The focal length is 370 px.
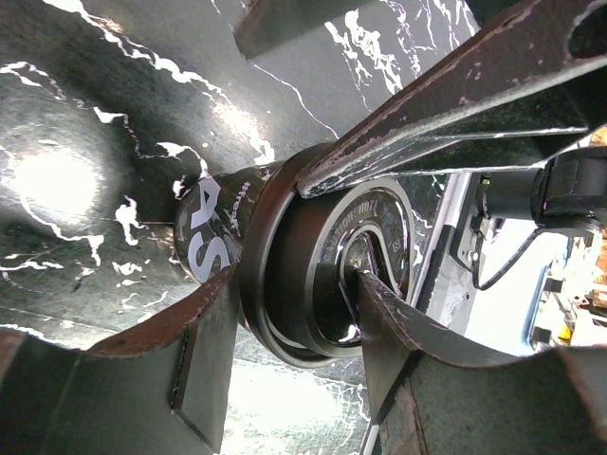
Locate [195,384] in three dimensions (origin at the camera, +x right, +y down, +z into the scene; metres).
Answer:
(-0.023, 0.032, 0.077)

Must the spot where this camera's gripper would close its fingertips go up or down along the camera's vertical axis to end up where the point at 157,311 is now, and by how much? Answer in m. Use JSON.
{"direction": "down", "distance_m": 0.024}

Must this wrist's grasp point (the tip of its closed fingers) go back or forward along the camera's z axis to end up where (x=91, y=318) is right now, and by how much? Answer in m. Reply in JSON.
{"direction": "forward", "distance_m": 0.026}

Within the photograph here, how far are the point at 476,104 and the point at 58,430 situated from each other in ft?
0.284

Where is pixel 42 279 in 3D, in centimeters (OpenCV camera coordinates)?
(-11.4, 2.1, 15.9)

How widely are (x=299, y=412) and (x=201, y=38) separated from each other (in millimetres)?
265

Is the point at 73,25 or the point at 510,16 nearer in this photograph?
the point at 510,16

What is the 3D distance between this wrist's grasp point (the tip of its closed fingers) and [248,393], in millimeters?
138

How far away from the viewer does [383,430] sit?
0.305 ft

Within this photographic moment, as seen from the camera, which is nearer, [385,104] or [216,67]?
[385,104]

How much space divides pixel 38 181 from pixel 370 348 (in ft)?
0.492

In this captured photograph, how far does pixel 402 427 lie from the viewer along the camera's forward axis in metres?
0.077

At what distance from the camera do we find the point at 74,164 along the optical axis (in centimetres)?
16.3

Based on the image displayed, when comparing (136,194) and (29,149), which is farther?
(136,194)

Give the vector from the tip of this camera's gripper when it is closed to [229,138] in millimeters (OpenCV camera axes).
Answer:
(-42, -73, 66)

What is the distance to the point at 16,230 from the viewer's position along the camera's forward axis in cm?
15.1

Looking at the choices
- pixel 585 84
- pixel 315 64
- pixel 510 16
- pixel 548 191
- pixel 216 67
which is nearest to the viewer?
pixel 510 16

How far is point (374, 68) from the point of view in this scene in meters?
0.300

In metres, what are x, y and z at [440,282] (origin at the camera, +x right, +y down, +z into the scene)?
(0.155, 0.059, 0.423)

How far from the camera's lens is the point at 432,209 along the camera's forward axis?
1.300 ft

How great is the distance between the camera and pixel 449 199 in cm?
42.0

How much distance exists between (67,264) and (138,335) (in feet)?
0.370

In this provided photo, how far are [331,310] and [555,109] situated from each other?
0.089m

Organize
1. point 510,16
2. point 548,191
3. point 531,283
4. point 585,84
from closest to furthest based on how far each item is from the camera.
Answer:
point 510,16, point 585,84, point 548,191, point 531,283

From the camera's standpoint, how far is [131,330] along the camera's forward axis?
0.272 ft

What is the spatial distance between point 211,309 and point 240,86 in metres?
0.158

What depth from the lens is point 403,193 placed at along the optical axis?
151 millimetres
